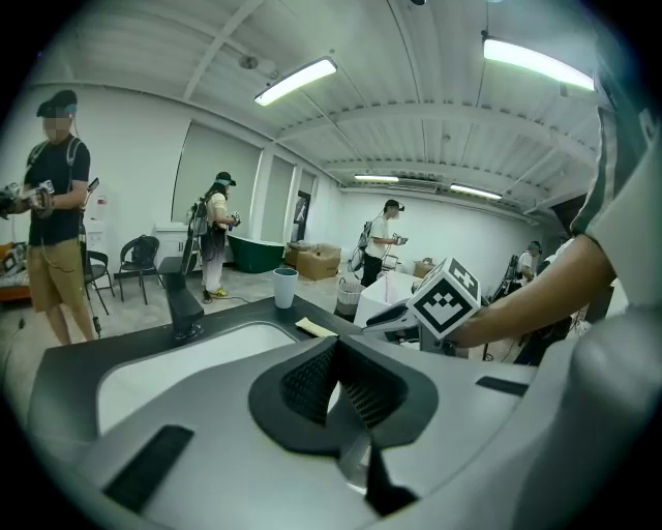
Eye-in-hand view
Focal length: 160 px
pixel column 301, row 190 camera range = 4.22 m
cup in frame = yes
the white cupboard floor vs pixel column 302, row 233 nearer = no white cupboard floor in this image
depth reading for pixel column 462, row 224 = 3.65 m
